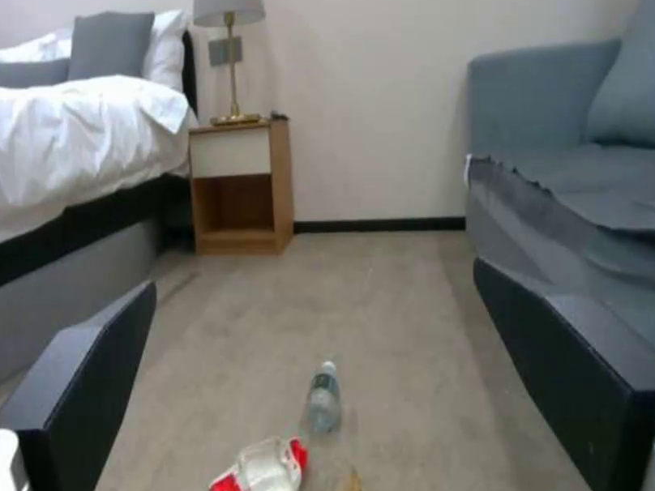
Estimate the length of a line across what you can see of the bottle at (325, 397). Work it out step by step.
Real size: about 5.9 cm
Edge pixels: (308, 397), (339, 397)
Apparent size = 339 - 308 = 31 px
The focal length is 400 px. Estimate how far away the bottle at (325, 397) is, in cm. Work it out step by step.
Distance from the camera = focal length * real size / apparent size = 400 * 5.9 / 31 = 76.1 cm
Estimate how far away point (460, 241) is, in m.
1.723
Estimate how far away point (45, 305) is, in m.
1.088
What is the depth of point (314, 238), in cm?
195.3
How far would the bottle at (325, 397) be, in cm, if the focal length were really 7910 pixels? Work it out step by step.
Distance from the camera = focal length * real size / apparent size = 7910 * 5.9 / 31 = 1505.5 cm
